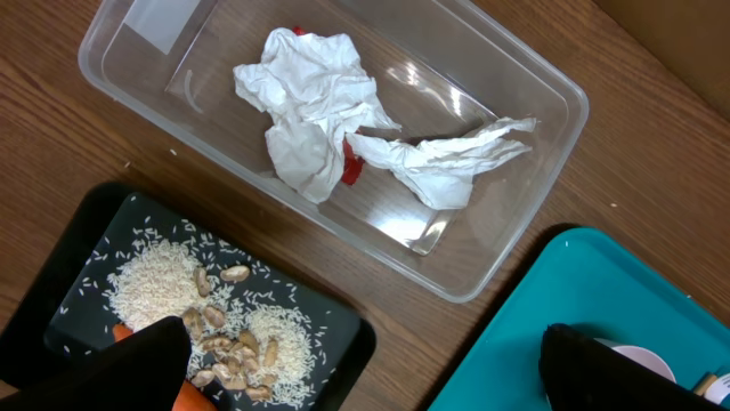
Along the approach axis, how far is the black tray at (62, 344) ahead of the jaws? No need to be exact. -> around 171 mm
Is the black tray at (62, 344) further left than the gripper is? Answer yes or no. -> yes
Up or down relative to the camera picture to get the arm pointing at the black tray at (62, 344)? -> down
